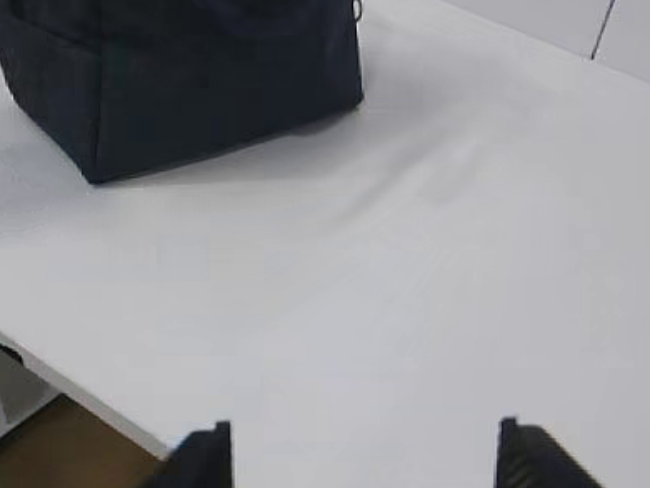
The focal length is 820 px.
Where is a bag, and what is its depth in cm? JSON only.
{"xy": [154, 54], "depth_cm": 49.1}
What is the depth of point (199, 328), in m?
0.456
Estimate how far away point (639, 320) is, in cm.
50.6
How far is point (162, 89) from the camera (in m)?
0.512
